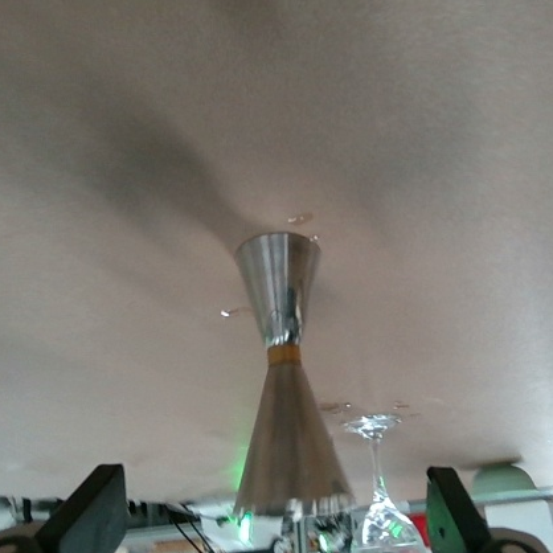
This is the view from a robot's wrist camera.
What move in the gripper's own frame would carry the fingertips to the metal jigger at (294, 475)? right 0.2 inches, then up 0.1 inches, then forward 0.5 inches
